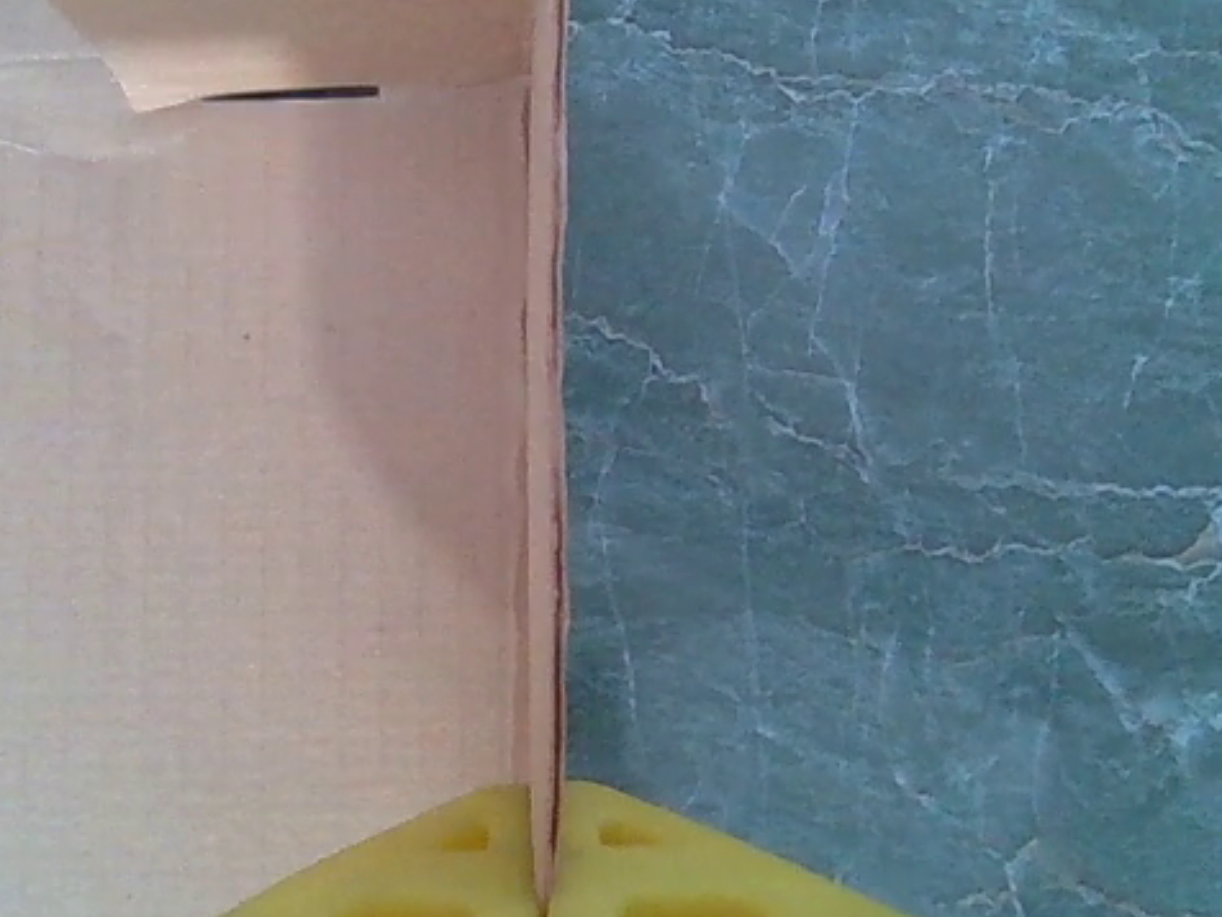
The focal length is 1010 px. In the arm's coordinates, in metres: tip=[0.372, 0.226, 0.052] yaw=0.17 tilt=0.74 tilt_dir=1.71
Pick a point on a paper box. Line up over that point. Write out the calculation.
Paper box: pixel (139, 476)
Going straight down, the gripper lands at: (543, 811)
Gap right in the picture ~ -0.052 m
Gap up in the picture ~ 0.040 m
Picture right, in the arm's axes = (cos(yaw), sin(yaw)) = (cos(0.17), sin(0.17)) = (0.986, 0.169)
Picture up, in the arm's axes = (-sin(yaw), cos(yaw)) = (-0.169, 0.986)
Move = gap right * picture right + gap up * picture up = -0.052 * (0.986, 0.169) + 0.040 * (-0.169, 0.986) = (-0.058, 0.031) m
Goal = tip + move = (0.372, 0.226) + (-0.058, 0.031) = (0.314, 0.257) m
Length of the move = sqrt((-0.058)**2 + 0.031**2) = 0.066 m
Lined up before moving (within 0.02 m)? 0.066 >= 0.02, so no
